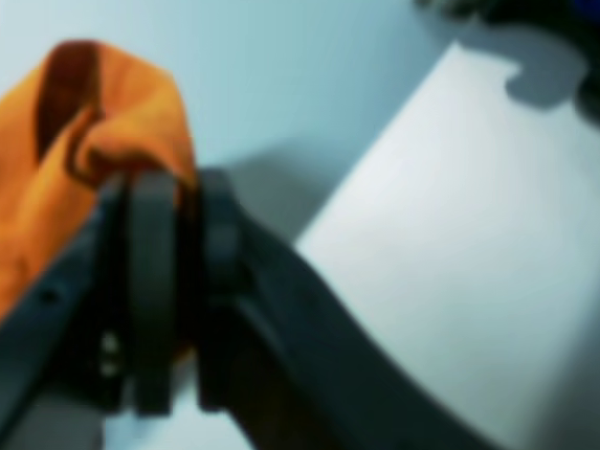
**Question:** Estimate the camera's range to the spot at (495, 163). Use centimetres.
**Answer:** 24.3 cm

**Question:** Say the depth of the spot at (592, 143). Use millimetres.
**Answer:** 253 mm

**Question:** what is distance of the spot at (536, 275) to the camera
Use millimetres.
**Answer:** 231 mm

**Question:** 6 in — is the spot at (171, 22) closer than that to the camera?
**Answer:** no

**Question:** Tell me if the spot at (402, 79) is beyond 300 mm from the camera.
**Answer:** no

